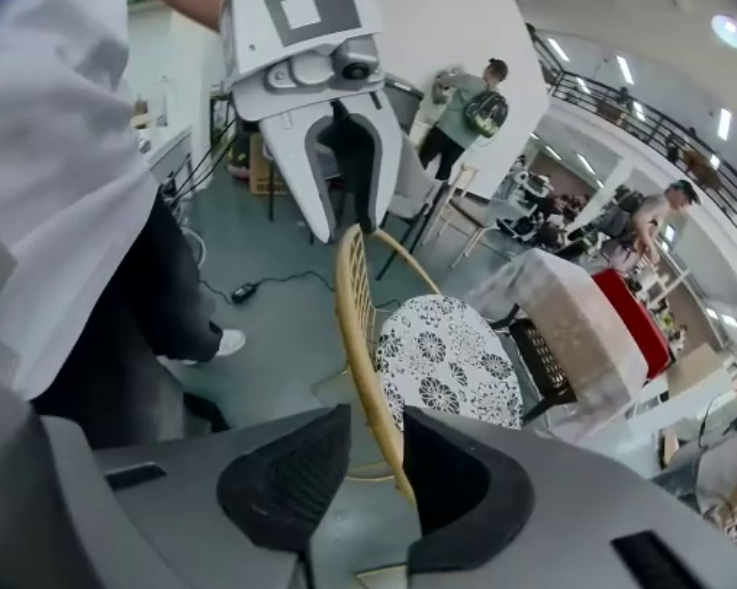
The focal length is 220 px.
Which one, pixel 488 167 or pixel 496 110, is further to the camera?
pixel 488 167

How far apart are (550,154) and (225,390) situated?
6.347 meters

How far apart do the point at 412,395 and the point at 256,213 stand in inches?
57.22

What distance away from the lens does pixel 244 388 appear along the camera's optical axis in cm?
72.8

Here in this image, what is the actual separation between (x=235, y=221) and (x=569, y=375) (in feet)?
5.995

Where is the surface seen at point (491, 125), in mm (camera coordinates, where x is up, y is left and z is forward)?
(1424, -1012, 1420)

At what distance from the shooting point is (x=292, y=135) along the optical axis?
0.409 ft

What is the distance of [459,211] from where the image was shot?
146.2 centimetres

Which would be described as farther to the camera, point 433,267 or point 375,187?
point 433,267

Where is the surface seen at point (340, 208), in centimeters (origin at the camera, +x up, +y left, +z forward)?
(58.4, 19.3, 142.3)

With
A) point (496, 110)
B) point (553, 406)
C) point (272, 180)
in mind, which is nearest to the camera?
point (553, 406)

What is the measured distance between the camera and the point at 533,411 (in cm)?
72.4

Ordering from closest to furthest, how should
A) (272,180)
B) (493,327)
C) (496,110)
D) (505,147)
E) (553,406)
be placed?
(553,406), (493,327), (272,180), (496,110), (505,147)

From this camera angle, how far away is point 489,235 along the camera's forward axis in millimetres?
2446

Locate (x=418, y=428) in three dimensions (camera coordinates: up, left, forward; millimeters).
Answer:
(-62, -23, 90)

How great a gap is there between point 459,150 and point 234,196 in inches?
84.51

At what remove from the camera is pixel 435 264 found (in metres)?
1.639

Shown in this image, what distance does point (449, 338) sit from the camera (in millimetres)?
529

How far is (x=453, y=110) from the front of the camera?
1.457m

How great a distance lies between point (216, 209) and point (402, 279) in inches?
52.49

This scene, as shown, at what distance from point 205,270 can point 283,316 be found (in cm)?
50.3

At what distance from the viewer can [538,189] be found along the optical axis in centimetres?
400.5

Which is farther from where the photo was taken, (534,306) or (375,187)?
(534,306)
